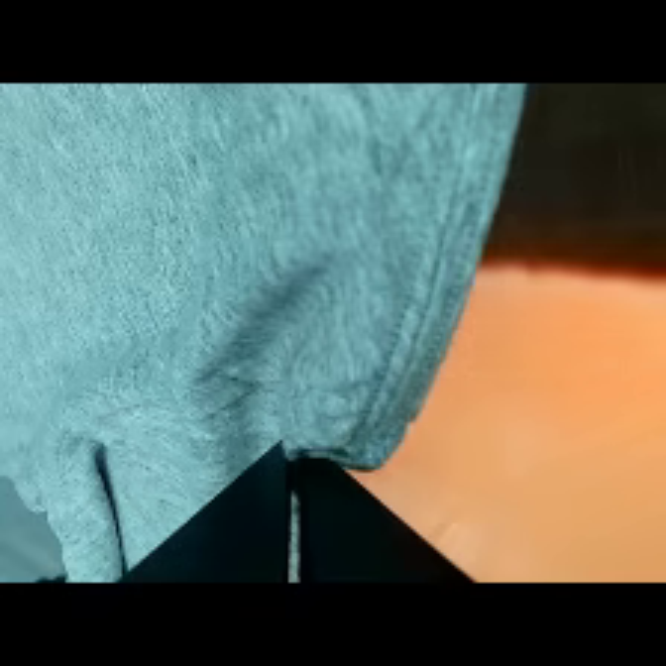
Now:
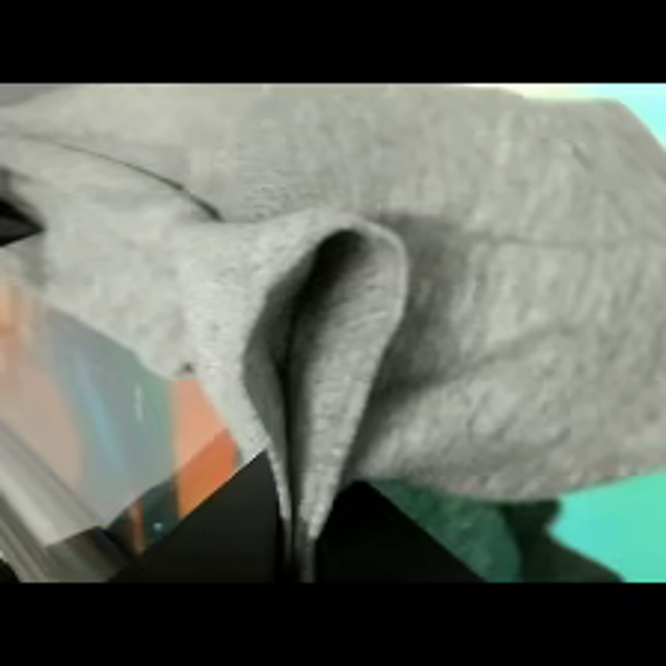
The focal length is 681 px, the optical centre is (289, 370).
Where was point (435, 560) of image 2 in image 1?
on the gripper
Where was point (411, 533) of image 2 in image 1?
on the gripper
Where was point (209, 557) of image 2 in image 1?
on the gripper
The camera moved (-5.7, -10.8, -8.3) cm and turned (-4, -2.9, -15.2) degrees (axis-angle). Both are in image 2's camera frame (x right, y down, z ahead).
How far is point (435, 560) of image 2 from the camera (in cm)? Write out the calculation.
Match in image 1: it moves with the camera, so can't triangulate
Depth ≈ 12.9 cm
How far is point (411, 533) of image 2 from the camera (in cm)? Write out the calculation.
Match in image 1: it moves with the camera, so can't triangulate
Depth ≈ 13.9 cm
